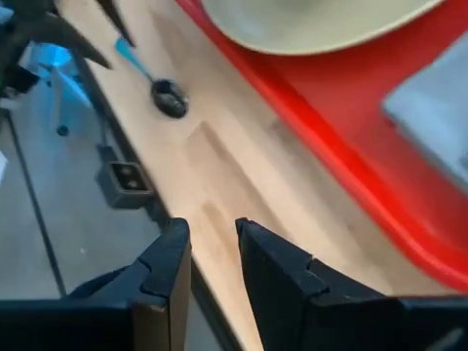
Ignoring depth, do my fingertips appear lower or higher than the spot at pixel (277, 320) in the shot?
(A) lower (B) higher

(B)

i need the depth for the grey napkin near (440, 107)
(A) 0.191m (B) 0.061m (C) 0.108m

(A)

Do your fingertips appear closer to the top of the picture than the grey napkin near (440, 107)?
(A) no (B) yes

(A)

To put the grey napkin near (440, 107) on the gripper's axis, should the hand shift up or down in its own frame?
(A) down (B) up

(B)

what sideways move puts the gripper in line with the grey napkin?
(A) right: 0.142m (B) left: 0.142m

(A)

